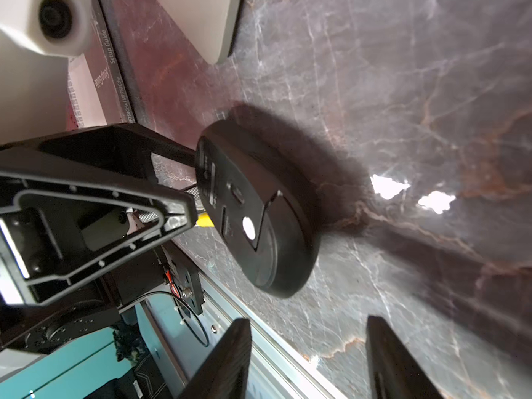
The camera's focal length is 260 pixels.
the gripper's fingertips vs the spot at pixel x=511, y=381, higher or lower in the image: higher
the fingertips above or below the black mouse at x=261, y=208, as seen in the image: below
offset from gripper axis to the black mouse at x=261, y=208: 19 millimetres to the left, 33 millimetres up
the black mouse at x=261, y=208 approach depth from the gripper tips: 28 millimetres
